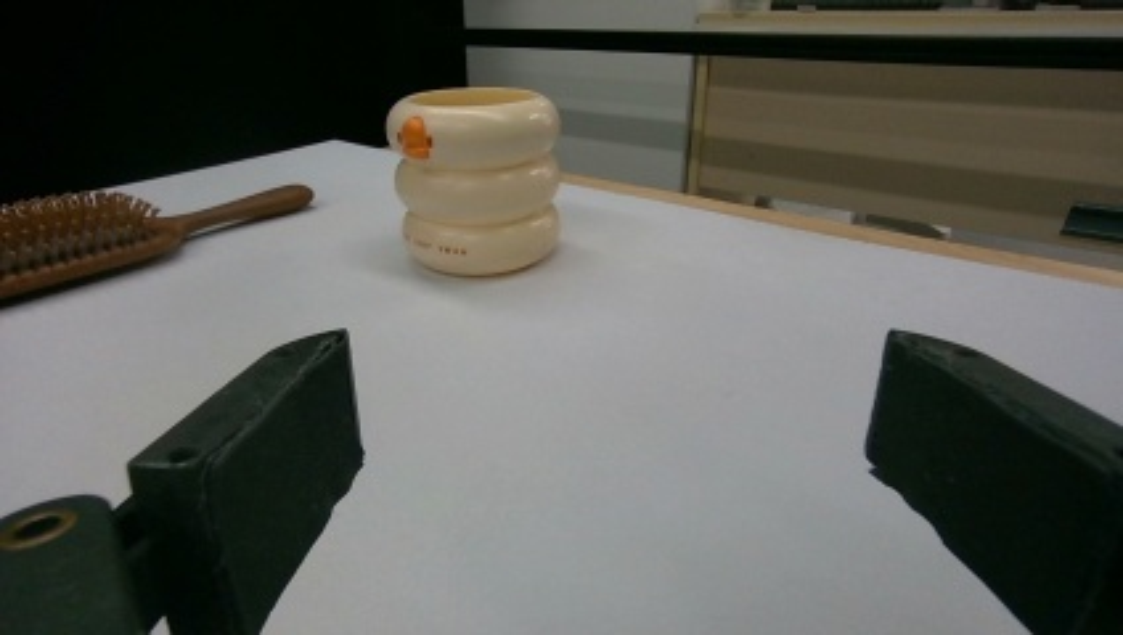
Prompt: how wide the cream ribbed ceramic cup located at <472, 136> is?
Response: It measures about 0.096 meters.

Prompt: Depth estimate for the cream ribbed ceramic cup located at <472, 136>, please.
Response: Looks like 0.309 meters.

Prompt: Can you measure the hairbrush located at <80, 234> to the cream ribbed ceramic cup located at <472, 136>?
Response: roughly 0.257 meters

